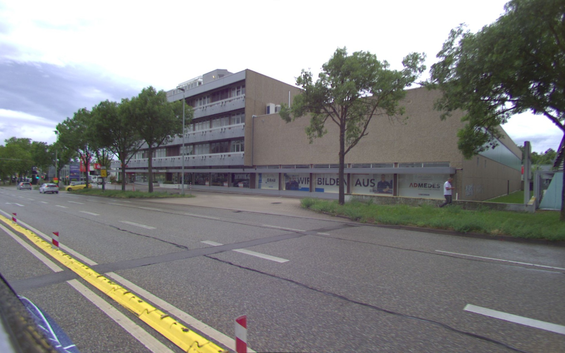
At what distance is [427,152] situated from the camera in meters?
25.6

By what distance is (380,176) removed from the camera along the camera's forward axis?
2926 cm

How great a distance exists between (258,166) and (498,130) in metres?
29.8

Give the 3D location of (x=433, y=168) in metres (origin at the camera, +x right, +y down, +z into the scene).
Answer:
(12.48, -0.53, 23.64)

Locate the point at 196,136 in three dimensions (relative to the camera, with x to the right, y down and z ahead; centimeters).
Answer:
(-1342, -622, 4829)

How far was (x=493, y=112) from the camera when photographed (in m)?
13.5

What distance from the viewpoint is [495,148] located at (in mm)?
13216

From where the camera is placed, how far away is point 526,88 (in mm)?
9263

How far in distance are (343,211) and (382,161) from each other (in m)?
16.6

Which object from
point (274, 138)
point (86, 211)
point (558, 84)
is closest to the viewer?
point (558, 84)

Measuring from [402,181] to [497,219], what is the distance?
1892cm

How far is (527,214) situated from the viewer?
10749 mm

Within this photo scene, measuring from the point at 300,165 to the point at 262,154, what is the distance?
6548 mm

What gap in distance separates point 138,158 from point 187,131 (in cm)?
4009

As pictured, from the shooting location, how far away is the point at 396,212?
12.4 metres

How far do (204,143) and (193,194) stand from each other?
18098 millimetres

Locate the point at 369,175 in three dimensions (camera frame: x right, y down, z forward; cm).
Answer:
(931, 2, 3002)

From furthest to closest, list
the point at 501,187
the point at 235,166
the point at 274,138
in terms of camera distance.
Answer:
the point at 501,187 > the point at 235,166 > the point at 274,138

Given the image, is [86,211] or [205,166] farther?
[205,166]

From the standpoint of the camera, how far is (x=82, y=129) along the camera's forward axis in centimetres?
3835

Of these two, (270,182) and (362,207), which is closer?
(362,207)

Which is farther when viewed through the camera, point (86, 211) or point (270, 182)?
point (270, 182)

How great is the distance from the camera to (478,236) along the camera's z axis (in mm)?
9041
